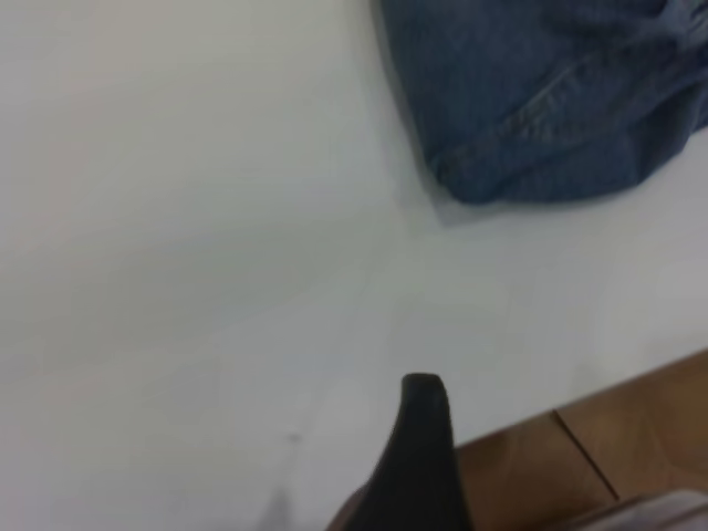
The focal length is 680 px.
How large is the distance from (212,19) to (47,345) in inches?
9.75

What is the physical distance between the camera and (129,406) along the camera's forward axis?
0.399 meters

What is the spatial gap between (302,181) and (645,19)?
251 mm

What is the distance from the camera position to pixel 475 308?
44.9cm

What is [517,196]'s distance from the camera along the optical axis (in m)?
0.452

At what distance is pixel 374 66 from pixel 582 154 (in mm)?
158

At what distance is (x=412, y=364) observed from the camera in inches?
17.06

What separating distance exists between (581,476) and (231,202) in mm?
284

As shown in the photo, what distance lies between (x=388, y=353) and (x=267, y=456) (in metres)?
0.098

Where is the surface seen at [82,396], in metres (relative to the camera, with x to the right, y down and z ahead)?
(-0.161, 0.071, 0.395)

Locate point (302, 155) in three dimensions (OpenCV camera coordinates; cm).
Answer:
(-4.0, -8.0, 46.0)

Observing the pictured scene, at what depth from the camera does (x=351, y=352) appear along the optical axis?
429mm

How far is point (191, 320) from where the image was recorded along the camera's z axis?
0.417m

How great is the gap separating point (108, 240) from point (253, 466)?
16.5cm

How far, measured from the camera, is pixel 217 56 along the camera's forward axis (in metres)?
0.471

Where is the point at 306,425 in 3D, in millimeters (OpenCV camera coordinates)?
(-33, 93, 413)

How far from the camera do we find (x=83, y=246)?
41.9 cm

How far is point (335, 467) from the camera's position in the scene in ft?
1.342
